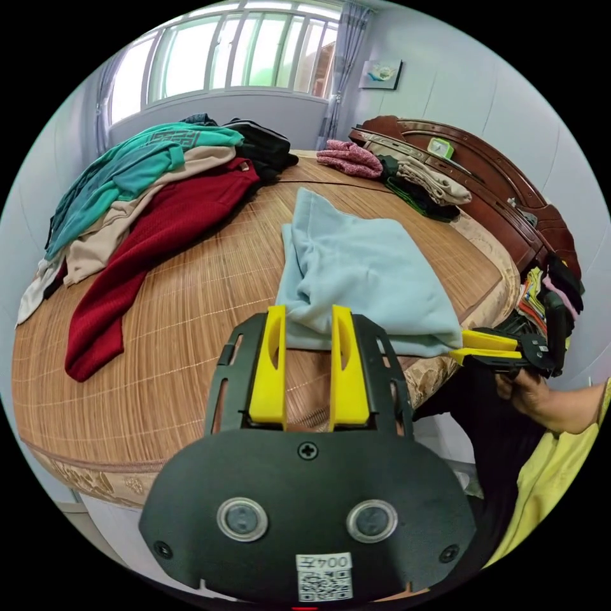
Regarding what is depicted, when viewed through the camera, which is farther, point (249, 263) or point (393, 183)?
point (393, 183)

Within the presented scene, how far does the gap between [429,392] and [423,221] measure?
76.9 cm

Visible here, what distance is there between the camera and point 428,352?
25.7 centimetres

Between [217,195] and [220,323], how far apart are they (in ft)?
1.127

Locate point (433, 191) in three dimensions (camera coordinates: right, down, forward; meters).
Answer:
(0.615, -0.584, 0.630)

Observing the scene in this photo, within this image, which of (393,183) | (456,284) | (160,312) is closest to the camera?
(160,312)

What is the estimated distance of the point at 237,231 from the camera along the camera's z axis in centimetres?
38.0

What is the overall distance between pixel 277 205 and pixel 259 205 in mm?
54

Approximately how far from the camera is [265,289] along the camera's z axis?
0.953ft

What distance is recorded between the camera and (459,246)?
601mm

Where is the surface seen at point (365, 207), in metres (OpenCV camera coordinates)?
(0.219, -0.389, 0.588)

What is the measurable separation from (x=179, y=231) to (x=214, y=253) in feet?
0.302

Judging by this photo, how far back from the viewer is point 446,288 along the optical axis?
1.255 ft

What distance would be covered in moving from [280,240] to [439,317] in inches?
13.55

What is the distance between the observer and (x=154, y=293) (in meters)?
0.250

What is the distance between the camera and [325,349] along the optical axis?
24.0 centimetres

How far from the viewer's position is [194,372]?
194 millimetres

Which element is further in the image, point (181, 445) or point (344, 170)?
point (344, 170)

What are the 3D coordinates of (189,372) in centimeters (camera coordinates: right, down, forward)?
(-15.0, 7.8, 19.3)

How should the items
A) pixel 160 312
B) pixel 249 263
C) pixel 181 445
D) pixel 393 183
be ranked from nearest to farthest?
pixel 181 445 → pixel 160 312 → pixel 249 263 → pixel 393 183

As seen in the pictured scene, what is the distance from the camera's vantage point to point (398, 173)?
73.0cm

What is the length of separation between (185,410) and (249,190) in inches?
21.57

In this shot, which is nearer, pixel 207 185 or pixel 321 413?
pixel 321 413
